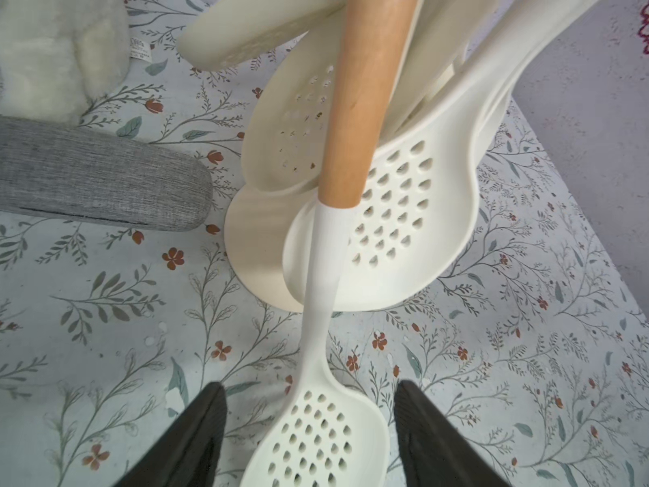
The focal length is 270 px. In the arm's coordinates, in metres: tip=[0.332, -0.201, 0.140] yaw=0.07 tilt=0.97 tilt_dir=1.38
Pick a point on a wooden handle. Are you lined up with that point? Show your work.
Wooden handle: at (377, 19)
Where the gripper would land if it went straight down: (255, 389)
Offset right in the picture ≈ -0.011 m (as if seen from straight overhead; perspective puts the point's pixel right of the landing spot)
Offset up in the picture ≈ 0.079 m
Picture right, in the arm's axes = (cos(yaw), sin(yaw)) = (cos(0.07), sin(0.07)) = (0.998, 0.070)
Picture up, in the arm's axes = (-sin(yaw), cos(yaw)) = (-0.070, 0.998)
Move = offset right × picture right + offset up × picture up = -0.011 × (0.998, 0.070) + 0.079 × (-0.070, 0.998) = (-0.017, 0.078) m
New position = tip + move = (0.332, -0.201) + (-0.017, 0.078) = (0.315, -0.123) m
Length of the move = √((-0.017)² + 0.078²) = 0.080 m
Lined up (within 0.02 m)? 0.080 ≥ 0.02, so no
